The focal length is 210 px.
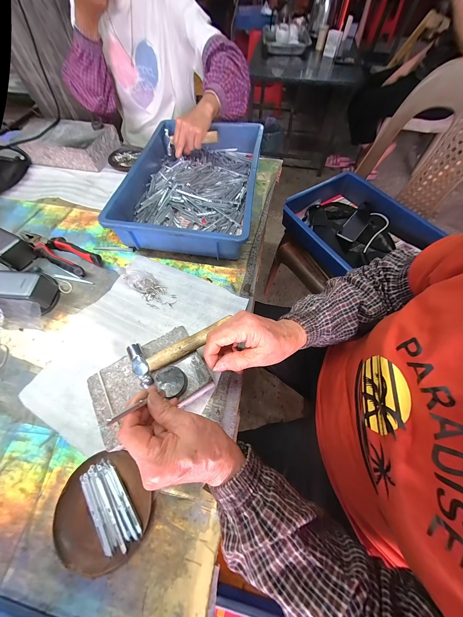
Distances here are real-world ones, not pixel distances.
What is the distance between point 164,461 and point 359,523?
285mm

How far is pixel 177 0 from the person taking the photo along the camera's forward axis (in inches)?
23.10

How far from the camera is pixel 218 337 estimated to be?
0.23 metres

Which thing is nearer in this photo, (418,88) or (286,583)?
(286,583)

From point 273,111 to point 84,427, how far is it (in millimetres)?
2576

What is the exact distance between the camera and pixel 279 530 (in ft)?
0.59

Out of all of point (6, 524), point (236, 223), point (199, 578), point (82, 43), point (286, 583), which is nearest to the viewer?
point (286, 583)

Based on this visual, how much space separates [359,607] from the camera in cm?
17.0

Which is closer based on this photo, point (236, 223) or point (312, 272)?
point (236, 223)

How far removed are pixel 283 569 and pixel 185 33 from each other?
115.7cm

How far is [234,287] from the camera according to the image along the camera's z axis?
16.84 inches

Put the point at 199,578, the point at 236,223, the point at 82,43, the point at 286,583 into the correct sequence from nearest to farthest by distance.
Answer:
1. the point at 286,583
2. the point at 199,578
3. the point at 236,223
4. the point at 82,43

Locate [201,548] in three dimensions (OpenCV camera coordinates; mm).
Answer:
(-36, 291, 255)

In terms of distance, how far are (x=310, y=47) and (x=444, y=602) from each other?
87.39 inches

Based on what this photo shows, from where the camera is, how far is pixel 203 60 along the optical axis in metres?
0.66

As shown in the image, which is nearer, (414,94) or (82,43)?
(414,94)

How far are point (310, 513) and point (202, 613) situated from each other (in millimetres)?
172

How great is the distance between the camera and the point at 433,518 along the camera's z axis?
16.3 cm

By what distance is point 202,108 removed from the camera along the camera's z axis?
0.55 metres

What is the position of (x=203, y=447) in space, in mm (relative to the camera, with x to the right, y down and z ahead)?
(-26, 130, 196)

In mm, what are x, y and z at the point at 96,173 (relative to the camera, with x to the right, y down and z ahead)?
(-392, -390, 609)

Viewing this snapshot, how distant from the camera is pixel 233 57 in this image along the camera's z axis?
0.61 meters

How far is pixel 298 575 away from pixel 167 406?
0.18 metres
